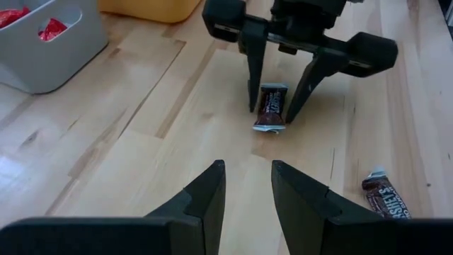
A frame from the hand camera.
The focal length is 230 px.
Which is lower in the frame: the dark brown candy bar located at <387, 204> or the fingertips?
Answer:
the dark brown candy bar located at <387, 204>
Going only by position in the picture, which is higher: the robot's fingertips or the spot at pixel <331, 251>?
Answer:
the robot's fingertips
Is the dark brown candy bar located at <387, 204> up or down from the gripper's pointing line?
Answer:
down
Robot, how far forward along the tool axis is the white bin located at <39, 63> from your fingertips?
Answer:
14.9 centimetres
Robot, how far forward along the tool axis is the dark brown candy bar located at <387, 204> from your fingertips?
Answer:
5.9 centimetres
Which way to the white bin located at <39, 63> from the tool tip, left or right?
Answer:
left
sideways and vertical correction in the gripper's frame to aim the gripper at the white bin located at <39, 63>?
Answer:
left by 20.8 centimetres and up by 3.9 centimetres
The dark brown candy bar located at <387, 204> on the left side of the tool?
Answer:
no
